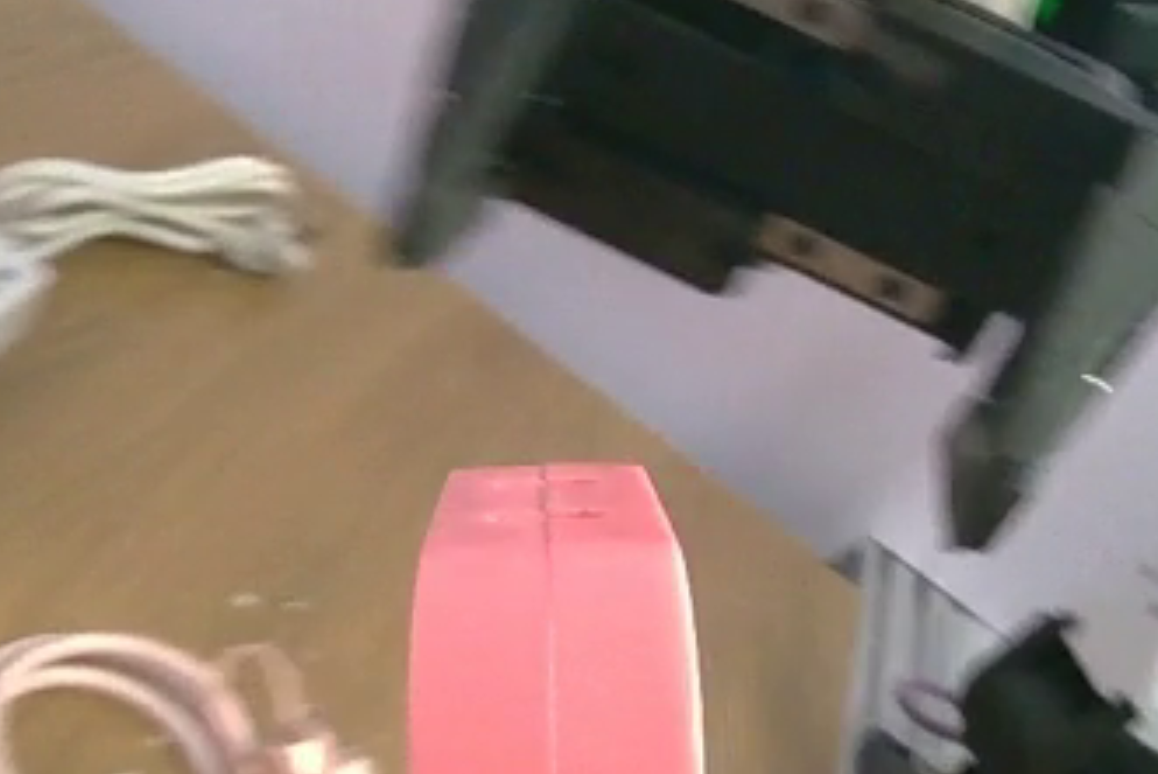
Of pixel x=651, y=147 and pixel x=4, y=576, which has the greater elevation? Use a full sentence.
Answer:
Of pixel x=651, y=147 and pixel x=4, y=576, pixel x=651, y=147 is higher.
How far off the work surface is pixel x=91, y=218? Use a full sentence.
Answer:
Pixel x=91, y=218 is 20 millimeters above the work surface.
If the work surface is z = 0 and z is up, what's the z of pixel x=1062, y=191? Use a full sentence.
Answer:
Measured up from the work surface, pixel x=1062, y=191 is at 317 millimeters.
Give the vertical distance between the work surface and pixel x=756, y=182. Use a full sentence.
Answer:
Measured up from the work surface, pixel x=756, y=182 is at 282 millimeters.
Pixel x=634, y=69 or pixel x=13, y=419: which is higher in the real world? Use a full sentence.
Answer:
Of pixel x=634, y=69 and pixel x=13, y=419, pixel x=634, y=69 is higher.
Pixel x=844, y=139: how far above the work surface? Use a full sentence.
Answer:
Measured up from the work surface, pixel x=844, y=139 is at 300 millimeters.
